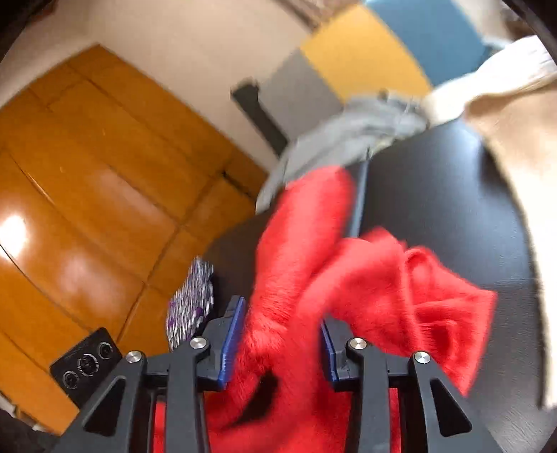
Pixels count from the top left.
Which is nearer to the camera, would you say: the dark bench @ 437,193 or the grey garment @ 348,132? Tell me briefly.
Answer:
The dark bench, it seems.
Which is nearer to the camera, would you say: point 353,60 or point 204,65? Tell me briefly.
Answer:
Point 353,60, it seems.
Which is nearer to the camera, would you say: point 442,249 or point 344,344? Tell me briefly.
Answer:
Point 344,344, it seems.
